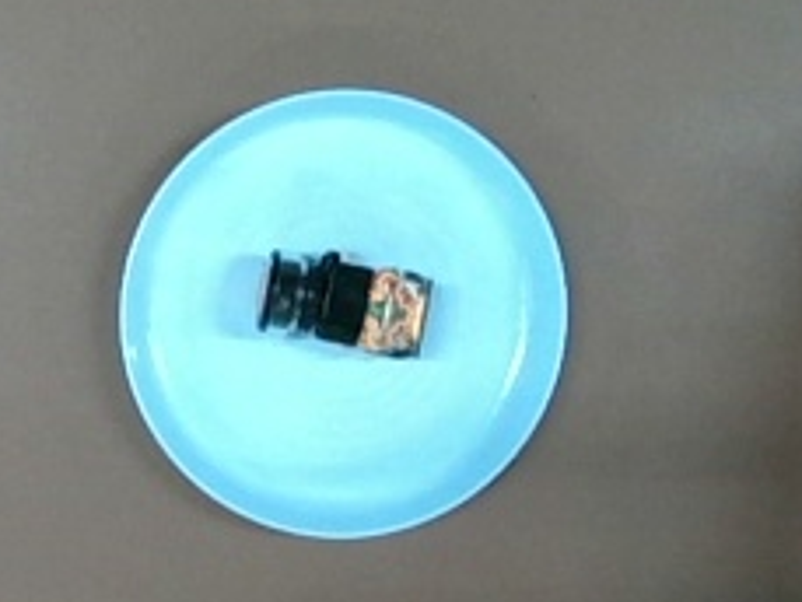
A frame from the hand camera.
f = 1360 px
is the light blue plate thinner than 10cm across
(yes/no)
No.

